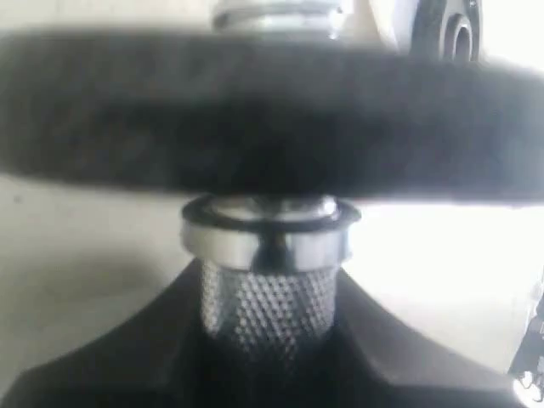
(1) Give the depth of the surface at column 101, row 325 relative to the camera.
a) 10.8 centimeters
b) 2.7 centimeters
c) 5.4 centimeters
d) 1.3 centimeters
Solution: a
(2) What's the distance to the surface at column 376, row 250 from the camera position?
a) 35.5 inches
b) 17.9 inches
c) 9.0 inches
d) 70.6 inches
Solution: c
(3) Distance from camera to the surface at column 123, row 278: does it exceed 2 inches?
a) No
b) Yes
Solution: b
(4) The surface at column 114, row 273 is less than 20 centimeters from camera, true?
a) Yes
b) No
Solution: a
